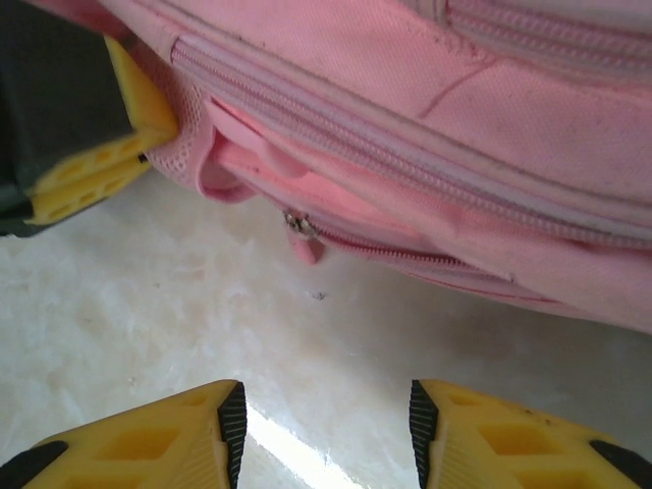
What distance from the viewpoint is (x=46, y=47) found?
0.12 meters

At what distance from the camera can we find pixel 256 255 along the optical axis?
0.644ft

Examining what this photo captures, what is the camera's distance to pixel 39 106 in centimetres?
11.7

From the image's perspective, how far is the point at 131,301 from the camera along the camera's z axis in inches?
8.35

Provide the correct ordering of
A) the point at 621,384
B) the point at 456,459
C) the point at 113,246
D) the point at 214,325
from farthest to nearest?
the point at 113,246 → the point at 214,325 → the point at 621,384 → the point at 456,459

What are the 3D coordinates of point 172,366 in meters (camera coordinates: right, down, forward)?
(-0.076, 0.058, 0.197)

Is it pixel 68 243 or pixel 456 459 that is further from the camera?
pixel 68 243

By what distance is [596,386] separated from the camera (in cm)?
14.6

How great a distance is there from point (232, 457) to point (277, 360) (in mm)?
98

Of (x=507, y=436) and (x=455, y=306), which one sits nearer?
(x=507, y=436)

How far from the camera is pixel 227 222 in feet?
0.67

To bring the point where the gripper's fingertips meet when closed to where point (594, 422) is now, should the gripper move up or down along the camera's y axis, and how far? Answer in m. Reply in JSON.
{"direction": "down", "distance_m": 0.028}

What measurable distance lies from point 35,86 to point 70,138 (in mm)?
17

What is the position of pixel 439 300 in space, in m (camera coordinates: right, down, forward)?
(0.047, 0.021, 0.168)

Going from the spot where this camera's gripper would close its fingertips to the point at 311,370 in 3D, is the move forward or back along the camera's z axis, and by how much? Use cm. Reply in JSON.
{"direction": "forward", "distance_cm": 8.4}

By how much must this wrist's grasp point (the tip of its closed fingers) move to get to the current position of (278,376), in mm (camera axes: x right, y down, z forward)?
(-22, 22, 88)

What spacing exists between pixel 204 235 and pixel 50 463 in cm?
15.5

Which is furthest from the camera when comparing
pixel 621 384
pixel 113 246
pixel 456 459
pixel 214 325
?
pixel 113 246

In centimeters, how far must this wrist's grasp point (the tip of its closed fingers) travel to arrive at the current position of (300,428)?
9.2

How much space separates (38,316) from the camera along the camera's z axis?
0.751 ft

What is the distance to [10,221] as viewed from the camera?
0.14 meters

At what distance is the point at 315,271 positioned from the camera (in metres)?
0.19

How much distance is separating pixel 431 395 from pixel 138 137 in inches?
4.95

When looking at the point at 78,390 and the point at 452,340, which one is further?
the point at 78,390

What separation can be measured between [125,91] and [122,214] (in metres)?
0.11

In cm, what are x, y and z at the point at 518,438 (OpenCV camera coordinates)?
(3.4, 3.3, 7.0)

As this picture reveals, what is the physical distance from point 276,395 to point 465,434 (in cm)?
12.8
